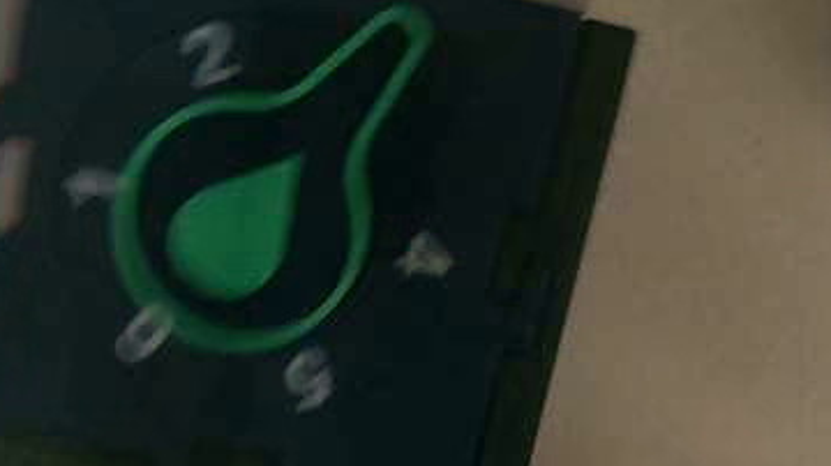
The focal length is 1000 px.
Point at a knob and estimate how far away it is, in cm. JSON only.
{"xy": [250, 222], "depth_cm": 16.3}
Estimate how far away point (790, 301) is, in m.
0.277
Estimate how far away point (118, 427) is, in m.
0.189
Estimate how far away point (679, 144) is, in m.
0.268
